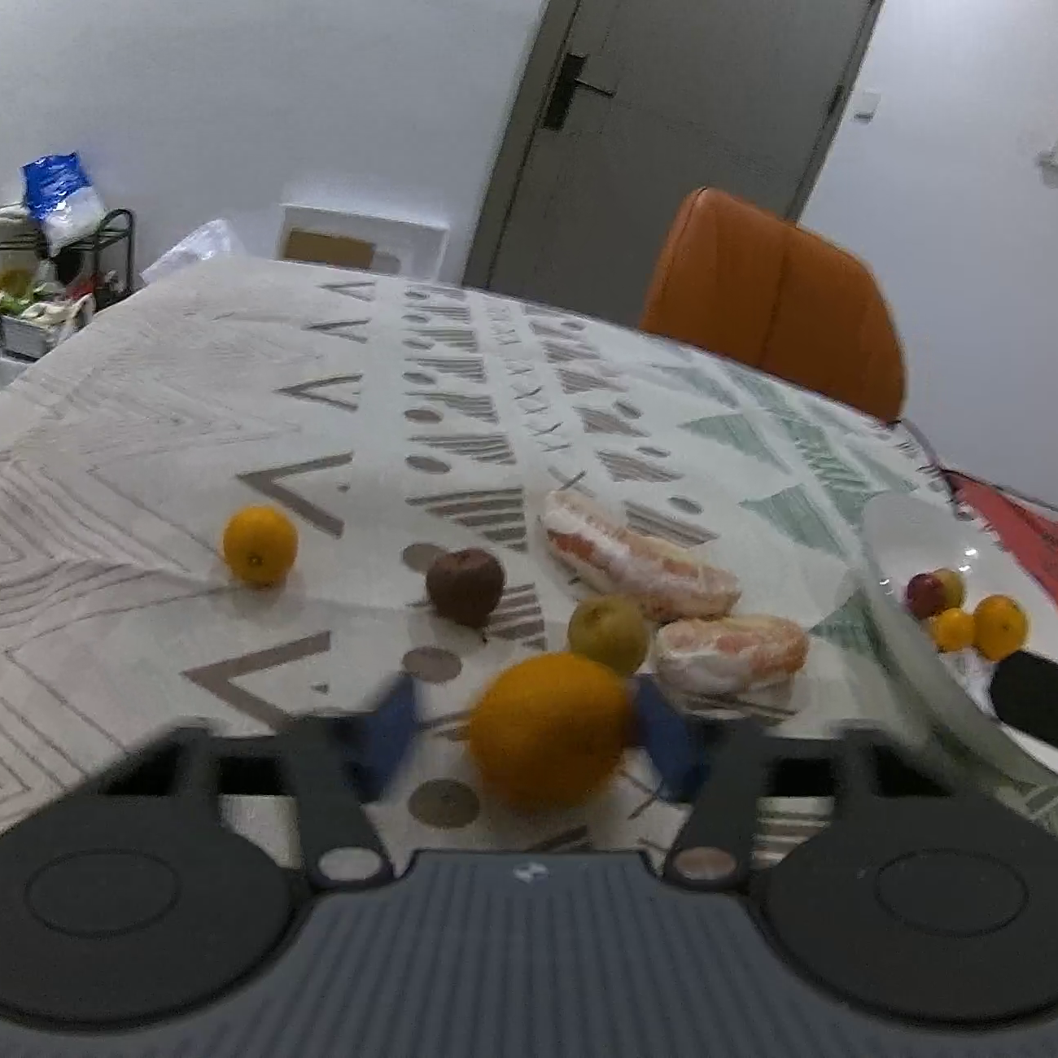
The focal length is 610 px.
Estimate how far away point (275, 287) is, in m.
0.37
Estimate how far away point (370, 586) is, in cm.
19.6
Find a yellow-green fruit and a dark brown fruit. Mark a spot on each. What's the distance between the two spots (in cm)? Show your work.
Yellow-green fruit: pixel (609, 630), depth ≈ 18.4 cm
Dark brown fruit: pixel (464, 582), depth ≈ 18.8 cm
Difference across the image ≈ 4.7 cm
Depth difference = 18.8 - 18.4 = 0.4 cm
Straight-line distance = √(difference across the image² + depth difference²) = √(4.7² + 0.4²) = 4.7 cm
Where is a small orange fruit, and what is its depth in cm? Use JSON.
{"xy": [260, 541], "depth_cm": 17.2}
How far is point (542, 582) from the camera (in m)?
0.22
